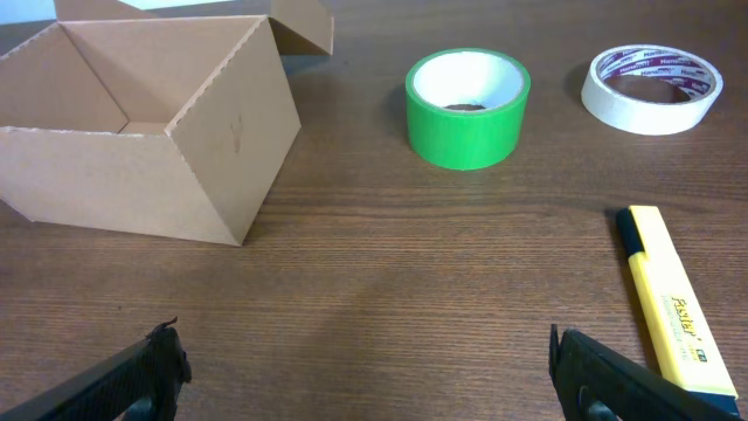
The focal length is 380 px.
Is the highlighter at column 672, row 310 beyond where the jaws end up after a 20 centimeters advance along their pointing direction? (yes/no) No
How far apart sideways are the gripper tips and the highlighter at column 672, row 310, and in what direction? 15.4 centimeters right
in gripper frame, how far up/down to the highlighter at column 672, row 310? 5.6 centimeters down
